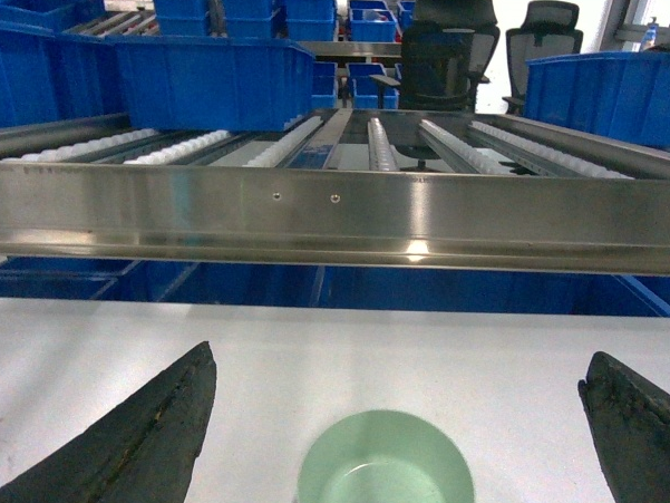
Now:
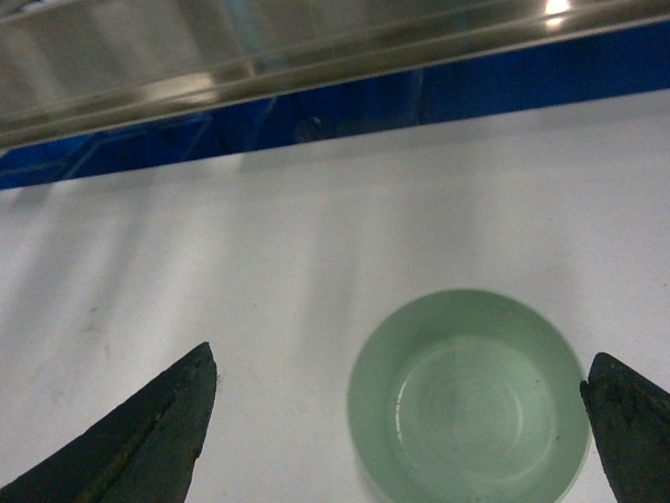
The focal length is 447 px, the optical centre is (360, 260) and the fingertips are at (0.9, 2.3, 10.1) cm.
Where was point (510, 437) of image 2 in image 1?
out of view
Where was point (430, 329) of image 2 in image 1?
[355, 446]
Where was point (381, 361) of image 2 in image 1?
[320, 465]
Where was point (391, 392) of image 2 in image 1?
[321, 497]
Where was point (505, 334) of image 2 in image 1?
[412, 454]
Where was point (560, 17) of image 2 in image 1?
[426, 256]
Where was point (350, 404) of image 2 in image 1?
[299, 489]
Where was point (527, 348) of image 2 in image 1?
[428, 466]
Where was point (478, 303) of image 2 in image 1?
[398, 424]
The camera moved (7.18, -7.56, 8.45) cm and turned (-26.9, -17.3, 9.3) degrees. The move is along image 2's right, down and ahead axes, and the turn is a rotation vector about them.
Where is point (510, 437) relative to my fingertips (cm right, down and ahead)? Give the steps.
Match in image 1: out of view, so can't triangulate
Depth by eye ≈ 23.8 cm
Right of the camera = (x − centre x) × depth / focal length = (510 − 360) × 23.8 / 447 = 8.0 cm
Down from the camera = (y − centre y) × depth / focal length = (437 − 260) × 23.8 / 447 = 9.4 cm
Offset = (right, down, depth) − fingertips = (8.0, 9.4, 23.8) − (0.9, 2.3, 10.1) = (7.1, 7.1, 13.7) cm
Between the fingers? no
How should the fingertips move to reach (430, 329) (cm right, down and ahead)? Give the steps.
Match in image 1: (355, 446)
Lens distortion: small
Corrected for the turn = (355, 446) rotated by (26.9, 17.3, -9.3) degrees = (504, 216)
Shift in y = 216 − 329 = -113 px
Pixels from centre = 216 − 260 = -44 px
Depth = (focal length × move down − pixels from centre × move ahead) / shift = (447 × (-7.56) − (-44) × 8.45) / (-113) = (-3379.32 − (-371.8)) / (-113) = -3007.52 / (-113) = 26.6 cm
Right of the camera = (x − centre x) × depth / focal length = (430 − 360) × 26.6 / 447 = 4.2 cm
Down from the camera = (y − centre y) × depth / focal length = (329 − 260) × 26.6 / 447 = 4.1 cm
Offset = (right, down, depth) − fingertips = (4.2, 4.1, 26.6) − (0.9, 2.3, 10.1) = (3.3, 1.8, 16.5) cm
Between the fingers? no
